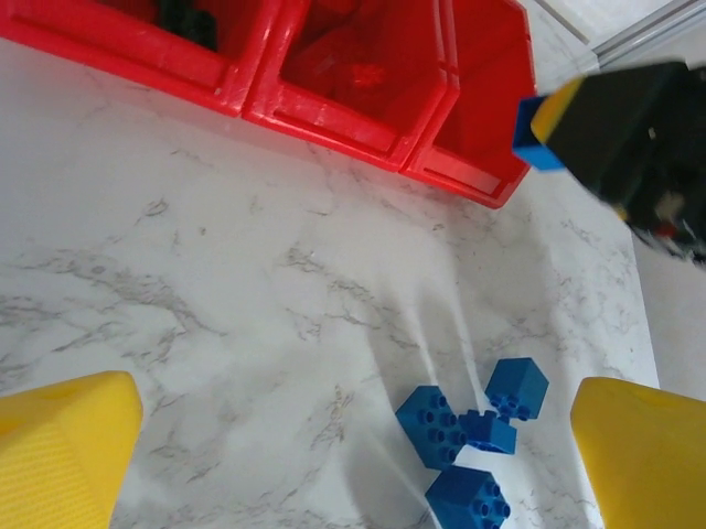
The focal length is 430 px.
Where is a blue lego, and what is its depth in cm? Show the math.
Position in the image: (464, 496)
Edges: (426, 497), (503, 497)
Apparent size = 503 - 426 = 77 px
True size ≈ 5.1 cm
Depth = focal length * true size / apparent size = 430 * 5.1 / 77 = 28.5 cm
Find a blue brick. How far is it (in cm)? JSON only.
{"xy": [515, 390], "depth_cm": 33.9}
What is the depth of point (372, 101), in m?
0.309
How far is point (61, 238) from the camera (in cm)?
20.4
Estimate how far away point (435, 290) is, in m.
0.351
